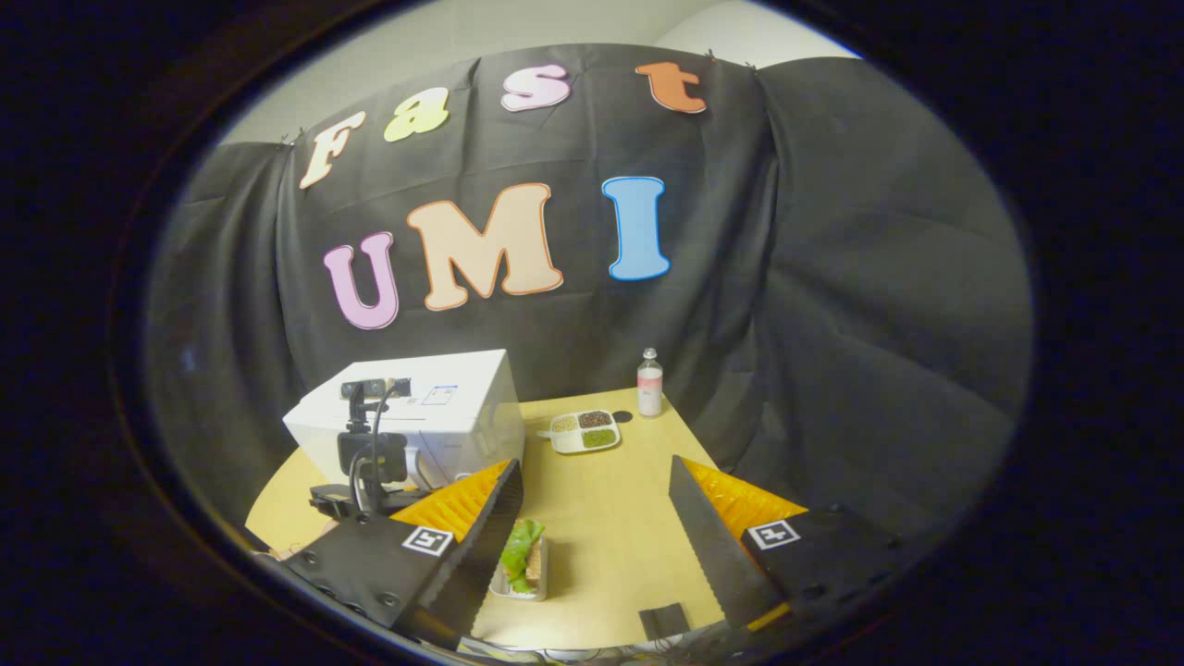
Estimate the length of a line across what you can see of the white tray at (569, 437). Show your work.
Real size ~ 16.6 cm
Edges: (546, 437), (617, 426)
Size in pixels = sqrt((617 - 546)**2 + (437 - 426)**2) = 72 px
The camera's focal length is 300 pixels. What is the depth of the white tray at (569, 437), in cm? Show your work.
Depth = focal length * real size / size in pixels = 300 * 16.6 / 72 = 69.2 cm
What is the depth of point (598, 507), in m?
0.441
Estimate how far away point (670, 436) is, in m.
0.611
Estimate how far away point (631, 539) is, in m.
0.360
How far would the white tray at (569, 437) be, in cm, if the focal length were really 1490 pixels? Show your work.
Depth = focal length * real size / size in pixels = 1490 * 16.6 / 72 = 343.5 cm
